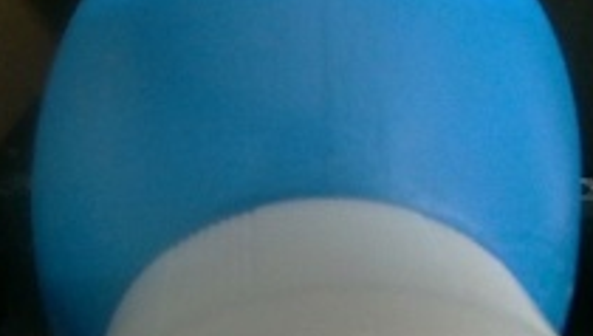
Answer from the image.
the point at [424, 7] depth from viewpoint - 0.078 meters
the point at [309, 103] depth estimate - 0.074 meters
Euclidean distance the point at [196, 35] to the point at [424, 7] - 0.029 meters
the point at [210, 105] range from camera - 0.073 meters
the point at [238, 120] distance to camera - 0.073 meters
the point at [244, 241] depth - 0.068 meters
